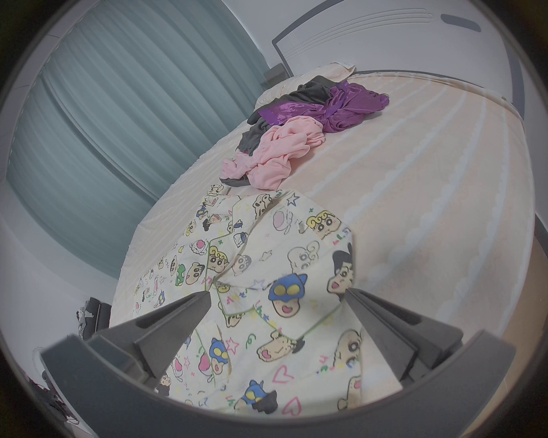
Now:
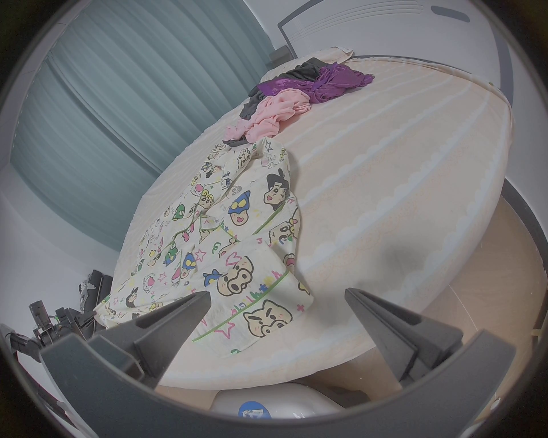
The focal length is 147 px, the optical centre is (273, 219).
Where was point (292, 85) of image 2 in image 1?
[301, 110]
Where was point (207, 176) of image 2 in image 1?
[205, 228]
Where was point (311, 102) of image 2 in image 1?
[324, 131]
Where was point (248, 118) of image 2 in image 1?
[250, 153]
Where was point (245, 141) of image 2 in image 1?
[247, 182]
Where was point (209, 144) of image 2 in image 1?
[205, 176]
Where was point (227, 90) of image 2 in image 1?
[222, 113]
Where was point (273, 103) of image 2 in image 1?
[281, 136]
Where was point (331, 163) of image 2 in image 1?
[377, 242]
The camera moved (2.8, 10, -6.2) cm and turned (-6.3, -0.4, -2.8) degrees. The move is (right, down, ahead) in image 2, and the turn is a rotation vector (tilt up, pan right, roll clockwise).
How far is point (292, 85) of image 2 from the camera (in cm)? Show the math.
Match in image 1: (301, 110)
Lens distortion: too large to triangulate
Depth ≈ 33.9 cm
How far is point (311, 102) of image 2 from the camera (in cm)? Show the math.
Match in image 1: (324, 131)
Lens distortion: too large to triangulate
Depth ≈ 35.8 cm
